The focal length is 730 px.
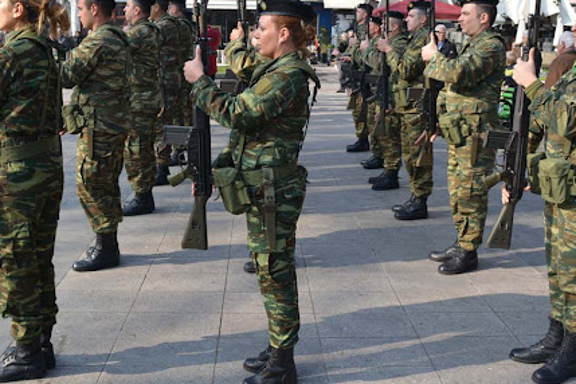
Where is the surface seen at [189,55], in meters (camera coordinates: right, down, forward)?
(-1.17, -1.63, 8.69)

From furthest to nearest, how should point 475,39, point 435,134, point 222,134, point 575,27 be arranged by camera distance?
point 222,134
point 435,134
point 475,39
point 575,27

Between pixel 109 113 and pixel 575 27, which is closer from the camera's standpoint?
pixel 575 27

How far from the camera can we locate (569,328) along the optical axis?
4143 mm

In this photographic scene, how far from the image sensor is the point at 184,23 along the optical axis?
8434mm

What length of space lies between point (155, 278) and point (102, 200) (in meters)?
0.78

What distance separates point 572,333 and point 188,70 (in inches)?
102

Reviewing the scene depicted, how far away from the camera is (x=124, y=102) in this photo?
19.6 feet

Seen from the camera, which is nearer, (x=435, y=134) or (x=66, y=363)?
(x=66, y=363)

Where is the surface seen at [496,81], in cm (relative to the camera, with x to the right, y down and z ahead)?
(171, -91, 596)

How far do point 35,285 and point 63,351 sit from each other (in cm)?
61

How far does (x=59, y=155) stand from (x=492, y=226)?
4773 millimetres

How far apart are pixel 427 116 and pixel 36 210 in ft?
14.0

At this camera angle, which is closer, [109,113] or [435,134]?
[109,113]

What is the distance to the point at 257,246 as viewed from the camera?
3840 millimetres

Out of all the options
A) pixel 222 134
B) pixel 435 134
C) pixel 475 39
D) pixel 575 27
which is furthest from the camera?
pixel 222 134

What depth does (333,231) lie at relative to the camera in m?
7.20

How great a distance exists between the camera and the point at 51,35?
4.12 meters

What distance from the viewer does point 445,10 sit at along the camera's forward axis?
1712 cm

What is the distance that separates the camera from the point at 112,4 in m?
5.81

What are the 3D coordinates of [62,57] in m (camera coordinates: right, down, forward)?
(-1.59, -0.95, 5.14)

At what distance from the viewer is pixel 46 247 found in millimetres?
4116

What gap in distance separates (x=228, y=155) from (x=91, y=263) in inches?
94.9
